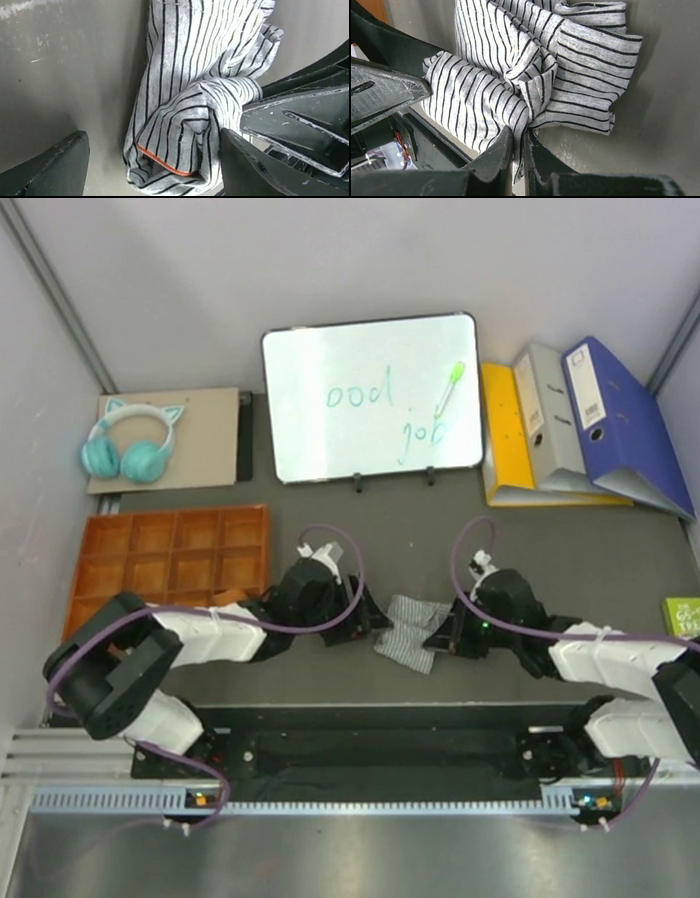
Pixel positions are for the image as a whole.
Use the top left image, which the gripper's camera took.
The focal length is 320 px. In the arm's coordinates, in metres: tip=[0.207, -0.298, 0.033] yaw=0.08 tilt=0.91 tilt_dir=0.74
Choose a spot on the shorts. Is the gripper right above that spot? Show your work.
Shorts: at (198, 54)
Spot straight below the gripper: (117, 120)
Offset right in the image ≈ 0.037 m
Offset up in the image ≈ 0.033 m
Image right, in the arm's axes = (cos(yaw), sin(yaw)) = (cos(0.08), sin(0.08)) = (0.997, 0.080)
Image up, in the arm's axes = (-sin(yaw), cos(yaw)) = (-0.080, 0.997)
Move = offset right × image right + offset up × image up = 0.037 × (0.997, 0.080) + 0.033 × (-0.080, 0.997) = (0.034, 0.036) m
Goal = tip + move = (0.207, -0.298) + (0.034, 0.036) = (0.241, -0.262) m
Distance to move = √(0.034² + 0.036²) = 0.050 m
Lined up (within 0.02 m)? 0.050 ≥ 0.02, so no
